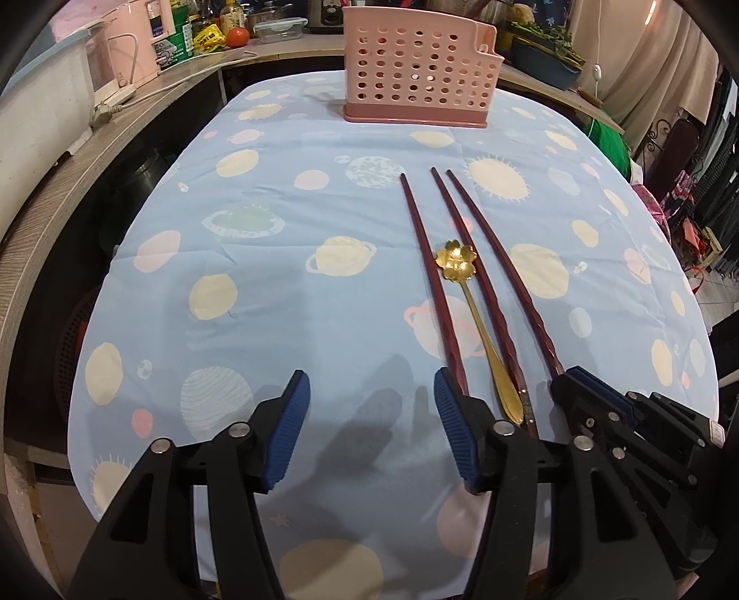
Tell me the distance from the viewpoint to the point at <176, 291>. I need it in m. About 0.16 metres from the camera.
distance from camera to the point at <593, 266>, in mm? About 192 millimetres.
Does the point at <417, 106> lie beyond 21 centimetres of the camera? Yep.
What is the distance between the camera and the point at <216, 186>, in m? It's about 0.22 metres away.
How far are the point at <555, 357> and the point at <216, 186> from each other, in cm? About 30 centimetres, straight-line.
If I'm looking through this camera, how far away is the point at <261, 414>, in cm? Looks like 8 centimetres.
